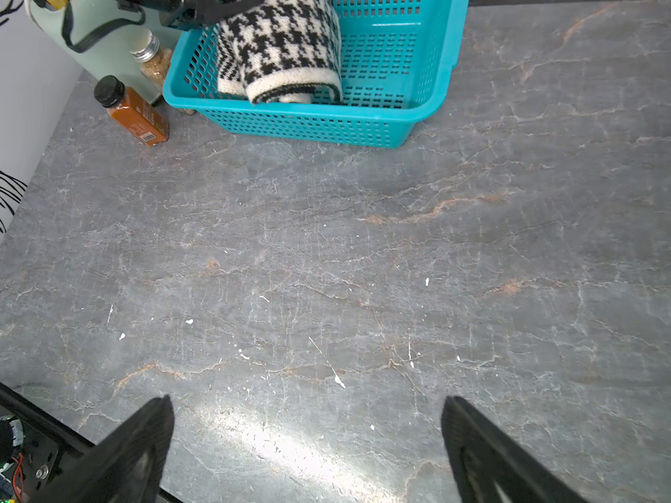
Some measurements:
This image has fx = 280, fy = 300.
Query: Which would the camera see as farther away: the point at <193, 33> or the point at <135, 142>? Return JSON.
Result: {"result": "point at <135, 142>"}
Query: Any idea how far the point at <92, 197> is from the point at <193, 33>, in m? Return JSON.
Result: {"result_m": 0.328}
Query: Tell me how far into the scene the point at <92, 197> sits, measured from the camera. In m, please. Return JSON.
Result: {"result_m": 0.474}
